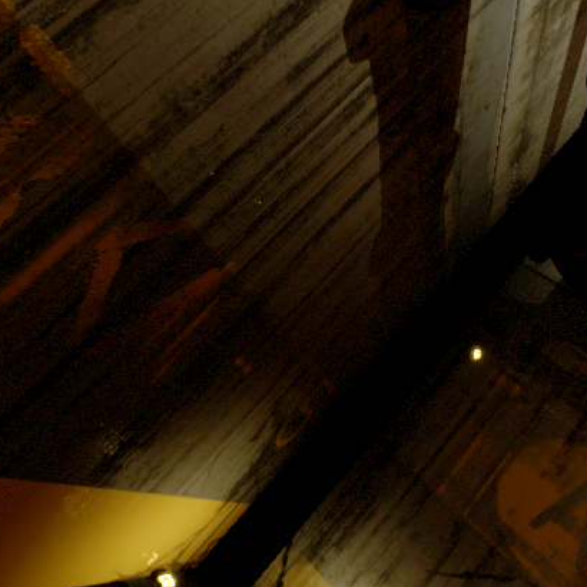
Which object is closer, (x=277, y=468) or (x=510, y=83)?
(x=510, y=83)

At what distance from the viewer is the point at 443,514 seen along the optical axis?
4.53 m

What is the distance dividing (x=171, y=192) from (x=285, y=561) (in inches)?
167

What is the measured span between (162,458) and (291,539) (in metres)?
2.40

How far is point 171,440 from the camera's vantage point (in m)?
3.07

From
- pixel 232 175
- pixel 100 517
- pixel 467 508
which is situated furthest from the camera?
pixel 467 508

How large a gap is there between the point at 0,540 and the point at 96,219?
1826 mm

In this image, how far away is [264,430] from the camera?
4042 millimetres

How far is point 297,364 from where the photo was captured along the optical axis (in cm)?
375

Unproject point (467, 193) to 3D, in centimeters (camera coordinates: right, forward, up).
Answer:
(167, 426, 96)

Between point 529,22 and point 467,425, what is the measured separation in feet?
12.3

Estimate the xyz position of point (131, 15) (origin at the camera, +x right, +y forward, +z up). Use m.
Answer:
(-0.51, 1.43, 0.88)

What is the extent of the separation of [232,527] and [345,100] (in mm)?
4323

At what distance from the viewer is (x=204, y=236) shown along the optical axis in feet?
7.24

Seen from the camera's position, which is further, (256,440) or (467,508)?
(467,508)

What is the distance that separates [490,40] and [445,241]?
6.59 feet

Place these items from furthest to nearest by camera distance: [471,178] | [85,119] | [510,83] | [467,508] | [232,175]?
1. [467,508]
2. [471,178]
3. [510,83]
4. [232,175]
5. [85,119]

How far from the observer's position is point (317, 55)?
2024 millimetres

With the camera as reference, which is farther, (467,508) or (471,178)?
(467,508)

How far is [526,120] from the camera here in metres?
4.26

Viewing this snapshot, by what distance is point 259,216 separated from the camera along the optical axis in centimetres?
240

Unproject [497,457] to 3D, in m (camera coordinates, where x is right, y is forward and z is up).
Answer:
(2.07, 4.59, -1.65)

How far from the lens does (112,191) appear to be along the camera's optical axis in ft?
5.72
